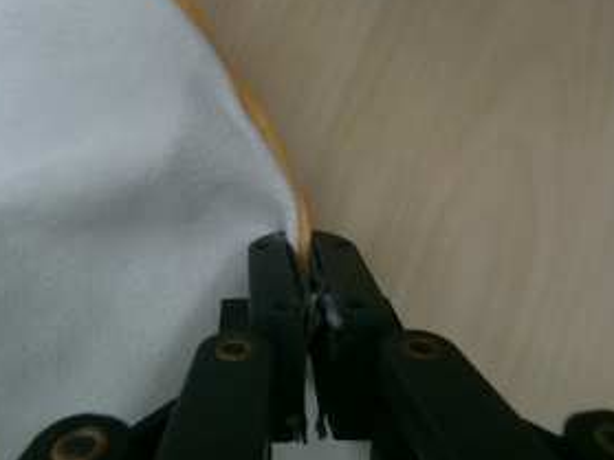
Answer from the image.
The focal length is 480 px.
Give me the range from the camera to the spot seen at (47, 194). Answer in millimeters. Reply in plain English.
Answer: The camera is 97 millimetres from the spot seen at (47, 194).
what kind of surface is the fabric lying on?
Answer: light wood-grain surface
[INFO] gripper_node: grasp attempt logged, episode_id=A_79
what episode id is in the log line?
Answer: The episode id is A_79.
Work out which of point (353, 7) and point (150, 230) is closer to the camera. Reply in plain English.
Answer: point (150, 230)
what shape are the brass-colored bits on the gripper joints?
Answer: They're round rings.
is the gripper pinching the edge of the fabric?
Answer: Yes, between its fingertips.
need distance the spot seen at (47, 194) to point (276, 16)
Answer in millimeters. Reply in plain English.
Answer: Roughly 84 millimetres in a straight line.
